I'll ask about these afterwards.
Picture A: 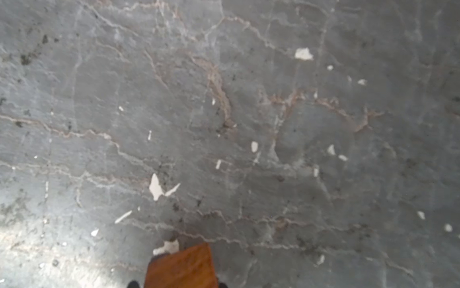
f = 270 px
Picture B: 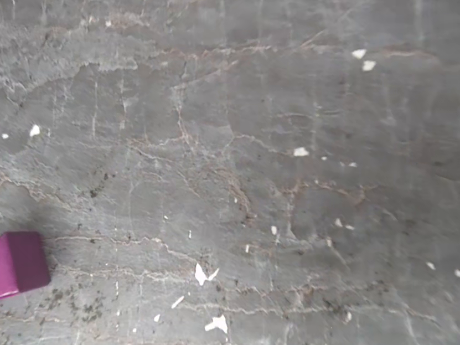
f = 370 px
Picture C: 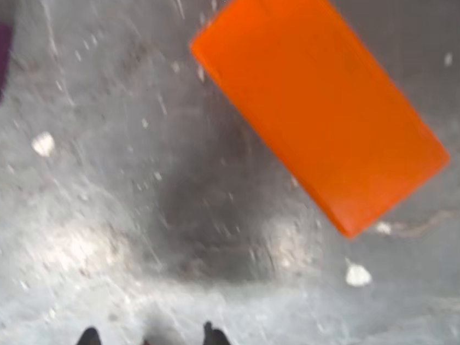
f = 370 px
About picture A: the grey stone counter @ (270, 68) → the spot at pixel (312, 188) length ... 4.9 centimeters.
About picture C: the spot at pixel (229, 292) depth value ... 13.6 centimeters.
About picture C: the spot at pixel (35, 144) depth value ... 11.7 centimeters.
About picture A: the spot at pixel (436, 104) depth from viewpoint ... 12.4 centimeters.
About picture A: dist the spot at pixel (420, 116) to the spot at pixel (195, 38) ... 9.6 centimeters.
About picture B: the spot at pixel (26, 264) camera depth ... 16.2 centimeters.
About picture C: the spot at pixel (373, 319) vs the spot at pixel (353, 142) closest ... The spot at pixel (353, 142).
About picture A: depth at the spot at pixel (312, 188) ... 11.7 centimeters.
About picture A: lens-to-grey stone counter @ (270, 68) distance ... 10.8 centimeters.
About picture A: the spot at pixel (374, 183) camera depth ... 12.2 centimeters.
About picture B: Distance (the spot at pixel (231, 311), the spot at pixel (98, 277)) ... 6.9 centimeters.
